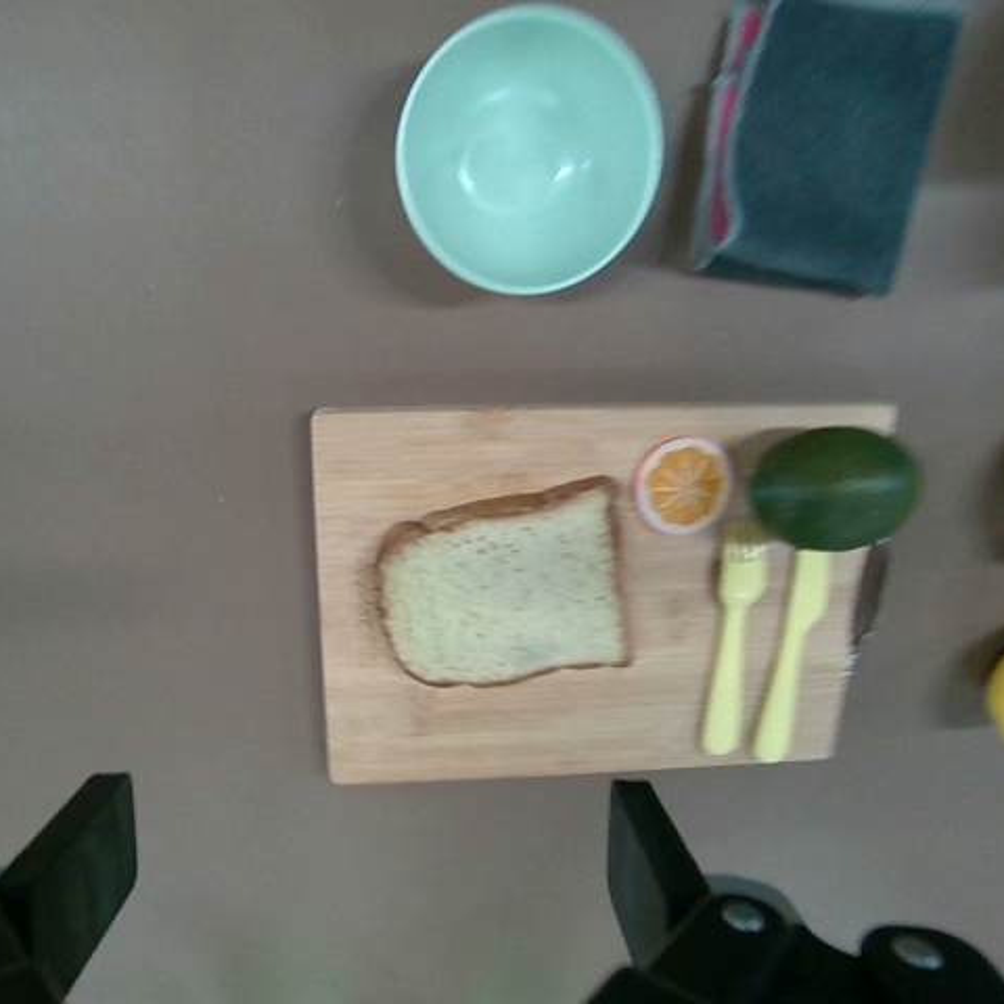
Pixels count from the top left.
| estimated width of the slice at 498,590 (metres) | 0.141 |
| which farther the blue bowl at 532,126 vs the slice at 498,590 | slice |
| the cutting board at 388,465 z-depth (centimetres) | 44.5 |
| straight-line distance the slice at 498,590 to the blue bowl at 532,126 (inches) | 9.7 |
